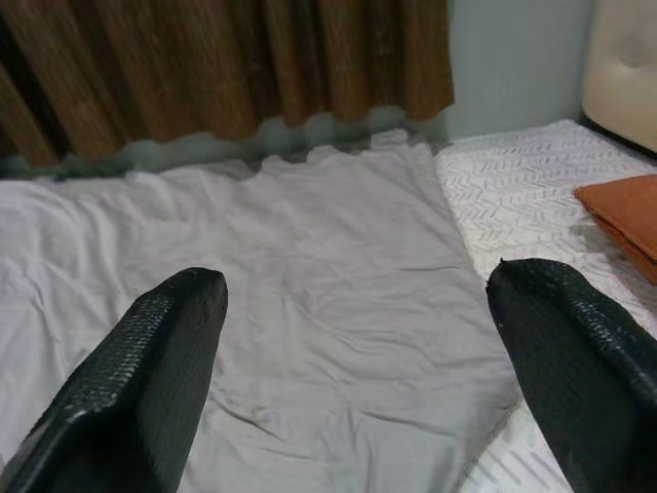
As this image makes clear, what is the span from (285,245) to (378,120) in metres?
0.462

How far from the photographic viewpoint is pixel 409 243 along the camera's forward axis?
660mm

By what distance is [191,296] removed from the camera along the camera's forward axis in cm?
8.0

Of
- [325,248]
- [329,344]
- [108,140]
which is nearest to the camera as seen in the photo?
[329,344]

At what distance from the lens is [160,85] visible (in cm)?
92.6

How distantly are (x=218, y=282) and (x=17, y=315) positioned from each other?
0.720m

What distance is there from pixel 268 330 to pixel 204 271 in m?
0.466

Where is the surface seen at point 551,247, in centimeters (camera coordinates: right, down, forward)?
(33.6, 0.0, 62.7)

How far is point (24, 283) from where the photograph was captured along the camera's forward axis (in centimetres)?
70.8

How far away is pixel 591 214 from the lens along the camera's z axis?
577mm

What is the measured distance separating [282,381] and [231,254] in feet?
1.027

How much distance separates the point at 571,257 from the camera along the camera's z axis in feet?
1.961

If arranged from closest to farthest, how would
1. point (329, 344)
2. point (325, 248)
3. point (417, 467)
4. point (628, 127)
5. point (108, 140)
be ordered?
point (417, 467), point (329, 344), point (325, 248), point (628, 127), point (108, 140)

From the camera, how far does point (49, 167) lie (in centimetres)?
102.7

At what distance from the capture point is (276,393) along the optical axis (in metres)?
0.443

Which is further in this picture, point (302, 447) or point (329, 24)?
point (329, 24)

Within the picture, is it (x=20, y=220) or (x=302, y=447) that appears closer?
(x=302, y=447)

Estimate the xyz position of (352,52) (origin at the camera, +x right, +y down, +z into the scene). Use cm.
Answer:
(4.5, -40.0, 84.8)

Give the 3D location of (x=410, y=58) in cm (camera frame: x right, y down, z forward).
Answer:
(16.2, -38.6, 84.2)

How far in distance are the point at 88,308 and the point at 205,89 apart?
0.488 meters

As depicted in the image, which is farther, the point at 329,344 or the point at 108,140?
the point at 108,140

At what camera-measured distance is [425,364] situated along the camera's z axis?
453 mm

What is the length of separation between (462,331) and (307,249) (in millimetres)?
303
